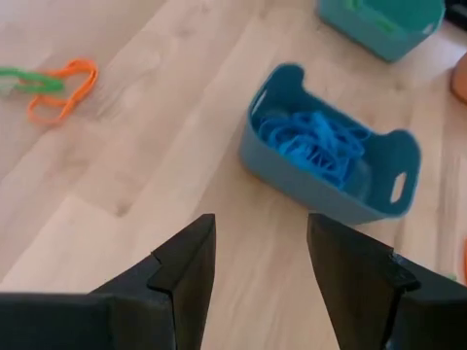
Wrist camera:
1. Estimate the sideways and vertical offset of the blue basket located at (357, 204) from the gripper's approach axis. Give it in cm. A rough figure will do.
9 centimetres right, then 5 centimetres down
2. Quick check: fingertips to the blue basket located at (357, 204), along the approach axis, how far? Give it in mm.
~125 millimetres
